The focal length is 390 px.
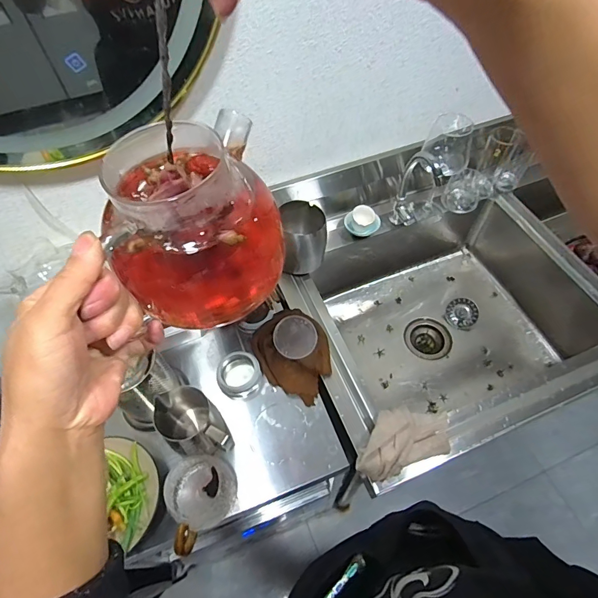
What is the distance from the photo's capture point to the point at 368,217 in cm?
85.5

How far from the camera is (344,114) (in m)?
0.74

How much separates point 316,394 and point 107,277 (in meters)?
0.51

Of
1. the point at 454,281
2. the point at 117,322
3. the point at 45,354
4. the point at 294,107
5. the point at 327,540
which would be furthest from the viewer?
the point at 327,540

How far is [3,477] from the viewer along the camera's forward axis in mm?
197

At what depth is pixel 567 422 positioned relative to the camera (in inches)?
48.93

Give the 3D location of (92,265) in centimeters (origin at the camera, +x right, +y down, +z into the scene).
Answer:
(-11.7, -1.9, 22.1)

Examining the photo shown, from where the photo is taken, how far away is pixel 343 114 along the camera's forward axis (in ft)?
2.44

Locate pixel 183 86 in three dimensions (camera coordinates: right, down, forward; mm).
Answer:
(-169, -310, 572)

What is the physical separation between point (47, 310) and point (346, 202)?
2.781 ft

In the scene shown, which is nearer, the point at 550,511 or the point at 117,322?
the point at 117,322

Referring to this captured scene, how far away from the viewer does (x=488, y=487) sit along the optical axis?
1255 mm

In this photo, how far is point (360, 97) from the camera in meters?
0.72

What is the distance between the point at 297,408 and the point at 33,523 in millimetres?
495

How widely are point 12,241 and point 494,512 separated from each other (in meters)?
1.48

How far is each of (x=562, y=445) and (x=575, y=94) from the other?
144.5 cm

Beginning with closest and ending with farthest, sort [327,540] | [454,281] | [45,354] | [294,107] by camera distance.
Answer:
[45,354], [294,107], [454,281], [327,540]

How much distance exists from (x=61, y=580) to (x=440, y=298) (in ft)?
3.21

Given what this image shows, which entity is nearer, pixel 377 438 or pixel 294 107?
pixel 377 438

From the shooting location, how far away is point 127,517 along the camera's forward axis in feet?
1.84

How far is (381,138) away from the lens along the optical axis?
33.02 inches

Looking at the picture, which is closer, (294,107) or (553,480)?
(294,107)

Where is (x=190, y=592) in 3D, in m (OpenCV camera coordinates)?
(-0.319, 0.866, 1.159)
